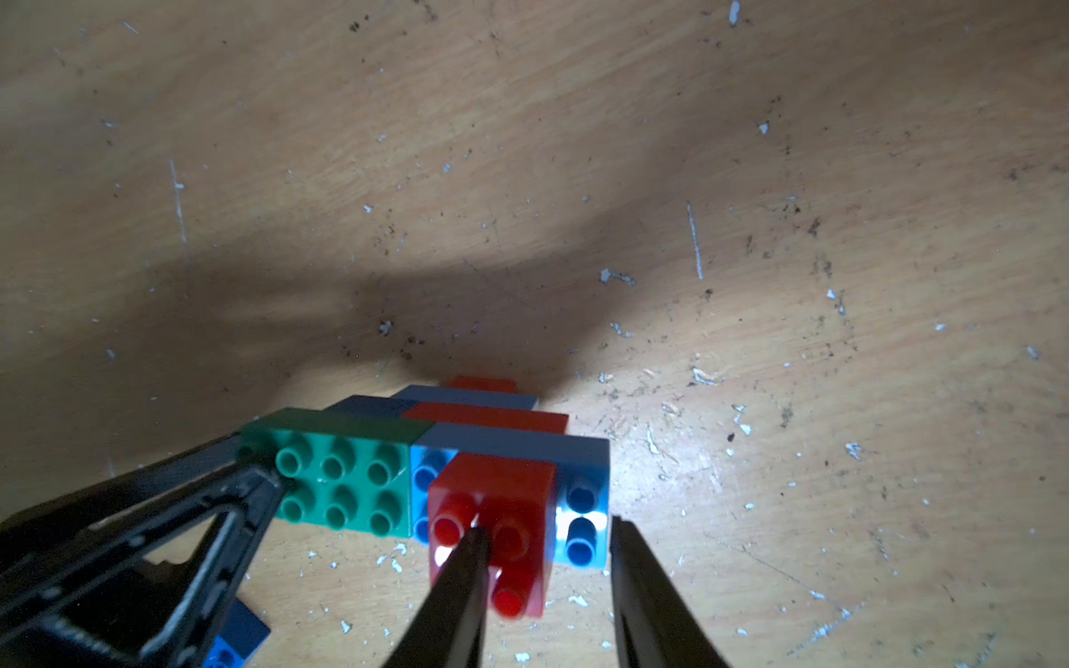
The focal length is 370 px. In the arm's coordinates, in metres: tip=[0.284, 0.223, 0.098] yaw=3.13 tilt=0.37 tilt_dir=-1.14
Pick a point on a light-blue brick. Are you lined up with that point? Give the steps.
Light-blue brick: at (583, 502)
Where the gripper would land: (542, 544)
Offset right in the picture ≈ 0.009 m
Offset up in the picture ≈ 0.004 m
Picture right, in the arm's axes = (cos(yaw), sin(yaw)) = (cos(3.13), sin(3.13)) = (-1.000, 0.012)
Picture up, in the arm's axes = (-sin(yaw), cos(yaw)) = (-0.012, -1.000)
Move = offset right × picture right + offset up × picture up = 0.009 × (-1.000, 0.012) + 0.004 × (-0.012, -1.000) = (-0.009, -0.004) m
New position = tip + move = (0.284, 0.223) + (-0.009, -0.004) = (0.275, 0.219) m
Distance to move = √((-0.009)² + (-0.004)²) = 0.010 m
Lined up (within 0.02 m)? 0.010 < 0.02, so yes
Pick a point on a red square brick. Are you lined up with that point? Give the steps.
Red square brick: at (498, 491)
Where the gripper would land: (542, 544)
Offset right in the picture ≈ -0.011 m
Offset up in the picture ≈ 0.014 m
Picture right, in the arm's axes = (cos(yaw), sin(yaw)) = (cos(3.13), sin(3.13)) = (-1.000, 0.012)
Picture up, in the arm's axes = (-sin(yaw), cos(yaw)) = (-0.012, -1.000)
Move = offset right × picture right + offset up × picture up = -0.011 × (-1.000, 0.012) + 0.014 × (-0.012, -1.000) = (0.011, -0.014) m
New position = tip + move = (0.284, 0.223) + (0.011, -0.014) = (0.295, 0.209) m
Distance to move = √(0.011² + (-0.014)²) = 0.018 m
Lined up (within 0.02 m)? 0.018 < 0.02, so yes
